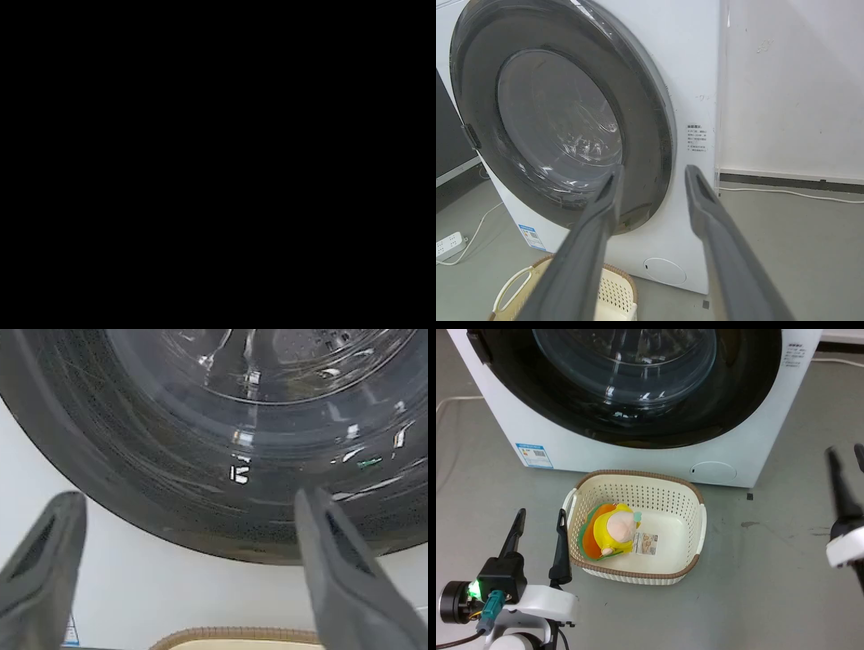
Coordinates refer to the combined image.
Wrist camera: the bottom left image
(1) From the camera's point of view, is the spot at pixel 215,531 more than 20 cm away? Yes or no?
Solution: Yes
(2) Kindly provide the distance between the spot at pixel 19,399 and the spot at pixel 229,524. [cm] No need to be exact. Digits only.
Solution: 21
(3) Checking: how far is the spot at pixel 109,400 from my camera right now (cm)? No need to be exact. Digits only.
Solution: 44
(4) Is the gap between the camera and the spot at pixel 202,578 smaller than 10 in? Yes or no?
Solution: No
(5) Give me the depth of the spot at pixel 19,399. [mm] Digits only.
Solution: 426
